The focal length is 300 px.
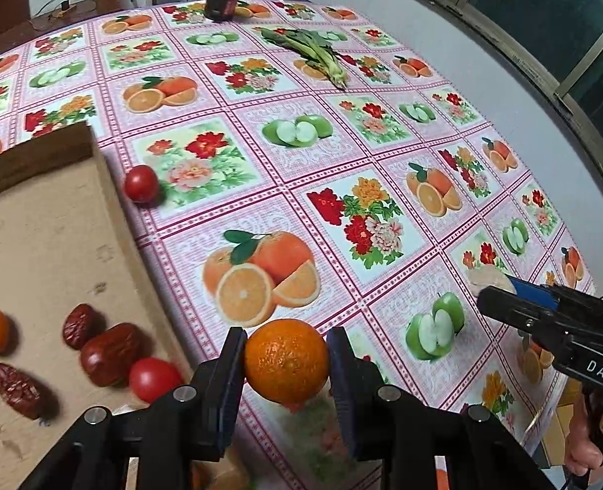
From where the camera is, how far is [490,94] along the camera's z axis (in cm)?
98.0

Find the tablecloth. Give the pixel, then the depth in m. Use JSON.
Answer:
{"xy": [351, 141], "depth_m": 0.340}

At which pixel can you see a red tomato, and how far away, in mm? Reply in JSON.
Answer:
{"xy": [153, 378], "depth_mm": 149}

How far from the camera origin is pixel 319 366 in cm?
10.5

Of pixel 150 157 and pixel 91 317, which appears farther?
pixel 150 157

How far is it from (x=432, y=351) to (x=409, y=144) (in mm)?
269

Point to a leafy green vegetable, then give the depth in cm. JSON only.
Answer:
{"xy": [311, 52], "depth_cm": 40.3}

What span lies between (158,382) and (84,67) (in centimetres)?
41.1

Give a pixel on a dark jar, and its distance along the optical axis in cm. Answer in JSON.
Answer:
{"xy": [225, 3], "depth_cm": 39.5}

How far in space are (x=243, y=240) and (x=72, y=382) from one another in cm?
17.0

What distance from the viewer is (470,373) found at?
9.72 inches

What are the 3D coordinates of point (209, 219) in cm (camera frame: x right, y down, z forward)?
(-7.5, -2.1, 24.0)

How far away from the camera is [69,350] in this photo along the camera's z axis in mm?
151

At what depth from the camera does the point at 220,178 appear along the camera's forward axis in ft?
0.862

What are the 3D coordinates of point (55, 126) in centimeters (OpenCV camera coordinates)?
(-26.4, -13.4, 23.1)

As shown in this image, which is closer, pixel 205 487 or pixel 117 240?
pixel 205 487

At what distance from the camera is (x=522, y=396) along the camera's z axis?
0.250 meters

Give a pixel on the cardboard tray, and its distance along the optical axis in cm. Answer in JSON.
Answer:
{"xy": [29, 230], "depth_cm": 17.5}

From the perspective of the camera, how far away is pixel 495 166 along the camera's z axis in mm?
439

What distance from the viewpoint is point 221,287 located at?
0.712ft

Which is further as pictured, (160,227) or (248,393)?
(160,227)

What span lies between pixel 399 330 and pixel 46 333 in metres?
0.278
